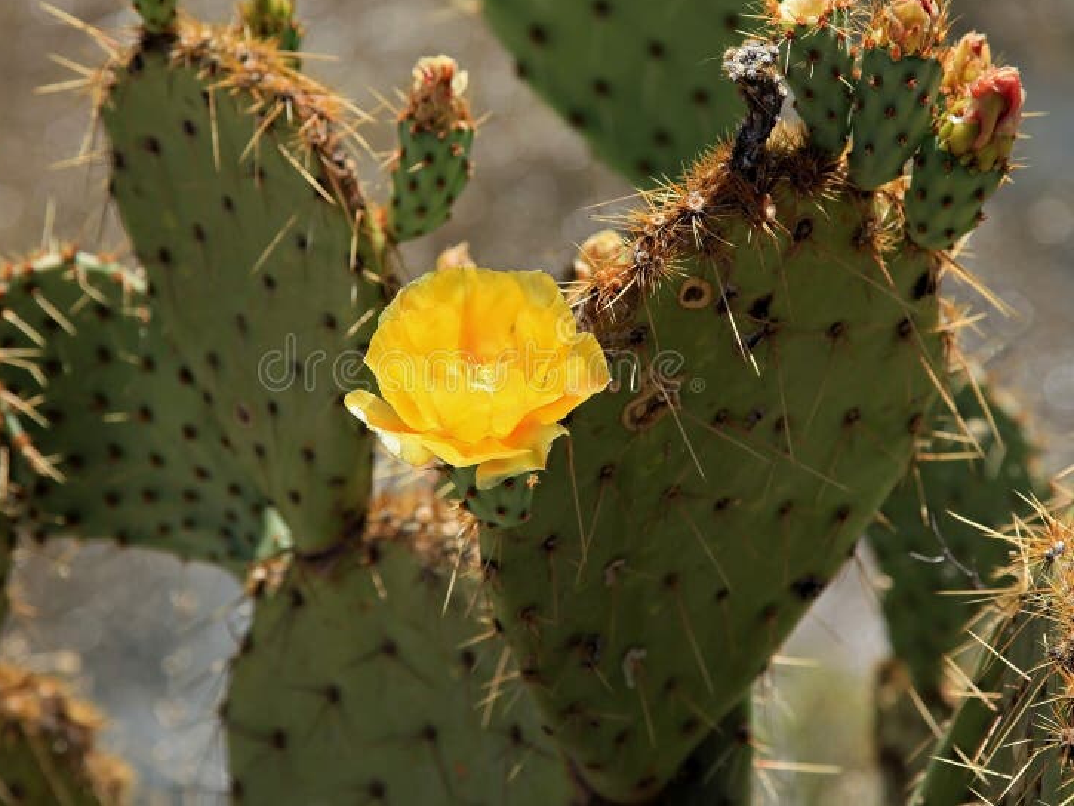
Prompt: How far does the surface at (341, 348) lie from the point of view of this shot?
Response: Its depth is about 34.2 inches.

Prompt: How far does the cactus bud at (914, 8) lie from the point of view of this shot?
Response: Its depth is about 28.9 inches.

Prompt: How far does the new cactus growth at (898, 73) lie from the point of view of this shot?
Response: Its depth is about 29.2 inches.

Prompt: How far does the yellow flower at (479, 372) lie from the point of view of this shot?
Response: Its depth is about 26.5 inches.

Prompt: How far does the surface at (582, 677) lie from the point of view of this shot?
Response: Its depth is about 32.1 inches.

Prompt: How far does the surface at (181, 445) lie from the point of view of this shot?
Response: Its depth is about 39.4 inches.

